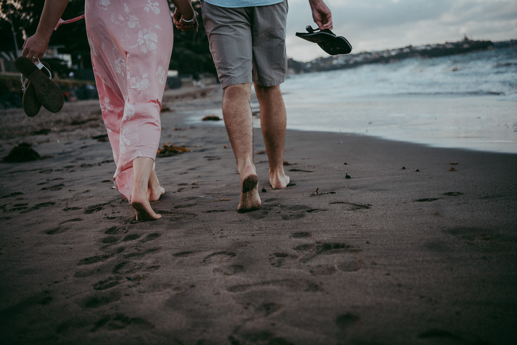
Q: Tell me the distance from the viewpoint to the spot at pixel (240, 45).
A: ~1.50 metres
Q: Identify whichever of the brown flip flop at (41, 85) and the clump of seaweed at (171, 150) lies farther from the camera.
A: the clump of seaweed
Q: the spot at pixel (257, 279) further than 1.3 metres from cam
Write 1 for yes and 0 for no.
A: 0
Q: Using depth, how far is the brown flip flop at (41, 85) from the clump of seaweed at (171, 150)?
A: ~1.32 metres
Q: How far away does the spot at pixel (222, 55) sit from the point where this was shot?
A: ~1.49 metres
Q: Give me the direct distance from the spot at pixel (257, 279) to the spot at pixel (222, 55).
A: ~0.81 metres
